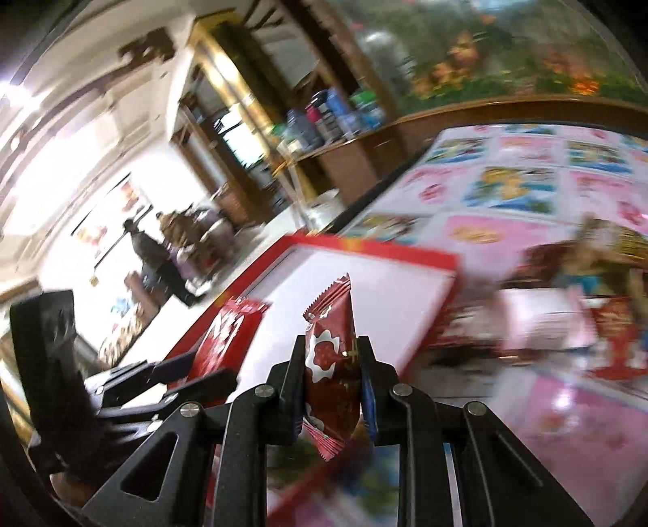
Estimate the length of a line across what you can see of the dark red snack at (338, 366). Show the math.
Real size ≈ 2.1 cm
Edge pixels: (305, 367), (359, 366)
Apparent size = √((359 − 305)² + (367 − 366)²) = 54 px
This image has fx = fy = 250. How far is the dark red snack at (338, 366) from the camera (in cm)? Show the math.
Depth = focal length × real size / apparent size = 250 × 2.1 / 54 = 9.7 cm
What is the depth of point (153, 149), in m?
3.43
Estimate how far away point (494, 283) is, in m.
0.17
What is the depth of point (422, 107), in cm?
105.4
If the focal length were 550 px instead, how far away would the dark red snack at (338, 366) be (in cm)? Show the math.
Depth = focal length × real size / apparent size = 550 × 2.1 / 54 = 21.4 cm
